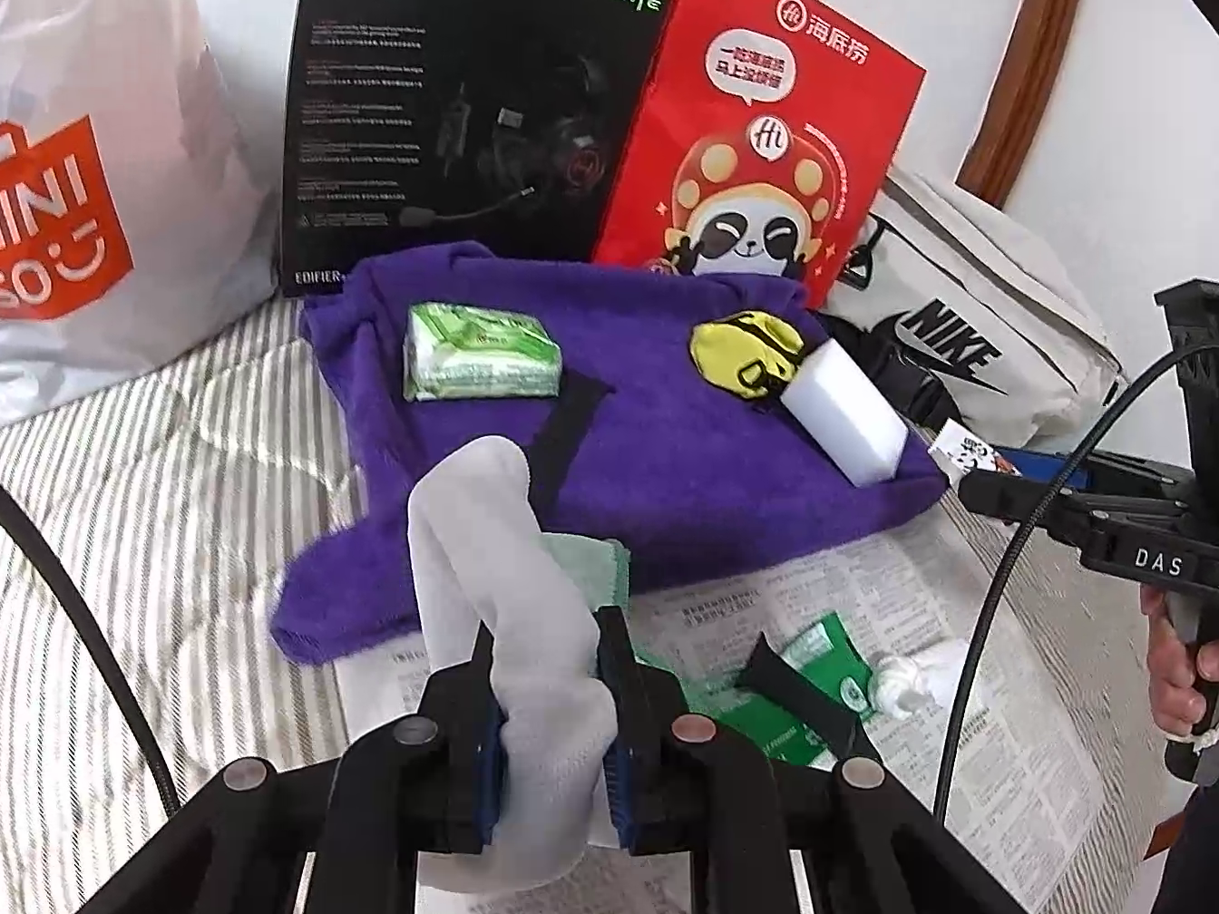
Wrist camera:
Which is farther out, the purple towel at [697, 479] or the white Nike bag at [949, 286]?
white Nike bag
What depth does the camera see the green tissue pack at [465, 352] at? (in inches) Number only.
10.7
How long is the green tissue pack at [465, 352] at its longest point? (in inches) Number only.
3.1
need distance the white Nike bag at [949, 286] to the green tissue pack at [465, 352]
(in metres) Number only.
0.418
